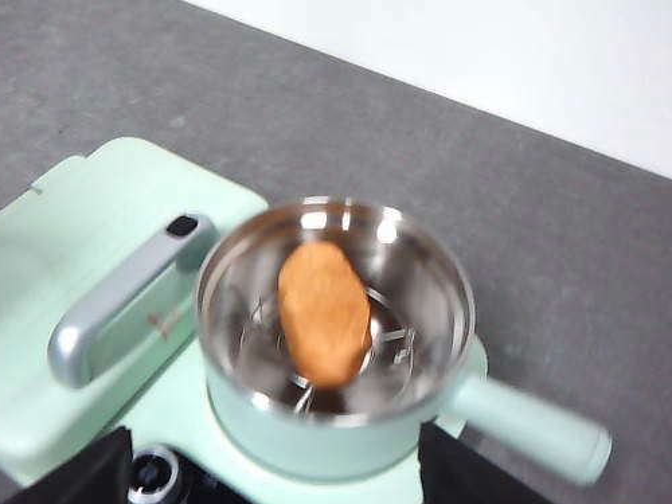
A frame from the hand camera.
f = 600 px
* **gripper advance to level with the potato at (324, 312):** 21cm
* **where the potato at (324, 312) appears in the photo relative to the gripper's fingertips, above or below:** above
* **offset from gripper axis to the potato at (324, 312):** 3cm to the right / 6cm down
